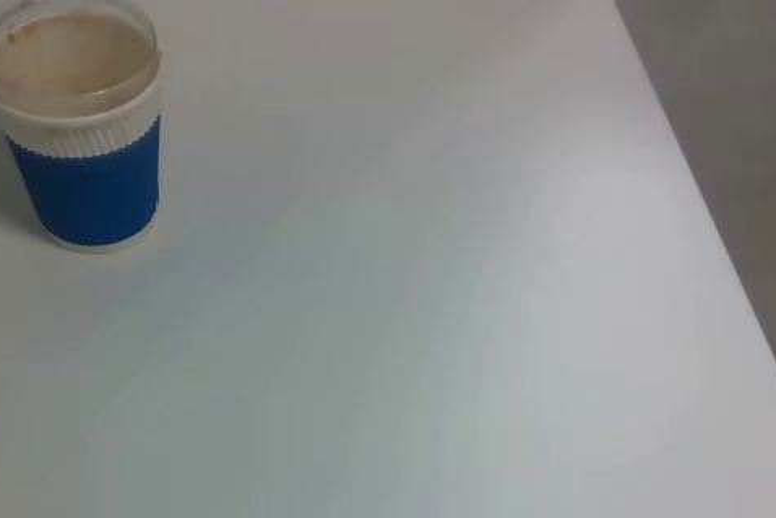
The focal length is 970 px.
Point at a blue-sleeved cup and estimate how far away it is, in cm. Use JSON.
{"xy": [83, 133], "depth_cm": 39.9}
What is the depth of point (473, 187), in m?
0.49
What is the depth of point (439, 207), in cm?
48.6
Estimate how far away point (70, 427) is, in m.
0.40
